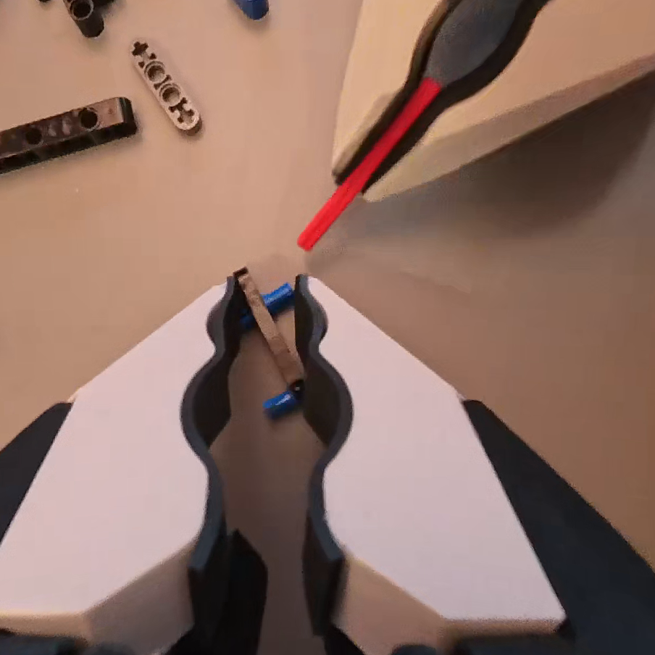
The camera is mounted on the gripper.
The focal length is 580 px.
the beige table located at (98, 238) camera depth: 15.7 cm.
the long black beam located at (16, 152) depth from viewpoint: 15.1 cm.
camera range to pixel (35, 488): 7.4 cm.
the beige table located at (98, 238) ↔ the long black beam located at (16, 152) distance: 3.1 cm.
sensor-to-pixel (240, 330) distance: 15.3 cm.
estimated depth of the thin dark beam located at (268, 329): 15.0 cm.
